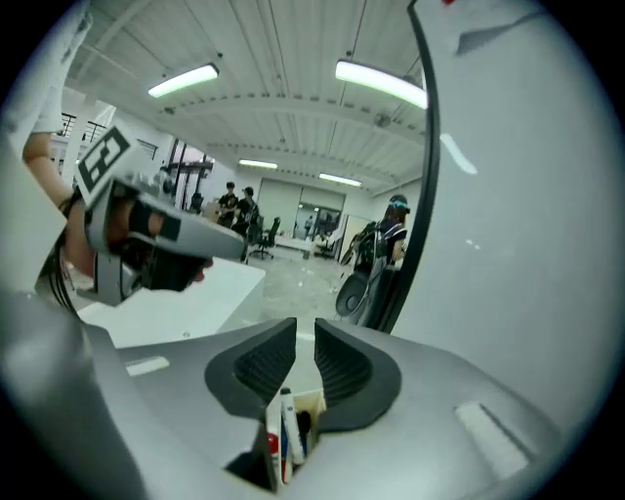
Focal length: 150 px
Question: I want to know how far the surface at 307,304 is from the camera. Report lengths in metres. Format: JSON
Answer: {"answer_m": 2.19}

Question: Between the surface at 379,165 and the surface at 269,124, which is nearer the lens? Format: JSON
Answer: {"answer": "surface at 269,124"}

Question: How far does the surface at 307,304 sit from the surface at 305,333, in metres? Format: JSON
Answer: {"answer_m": 0.63}

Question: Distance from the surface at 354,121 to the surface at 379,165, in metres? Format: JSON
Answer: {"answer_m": 1.81}

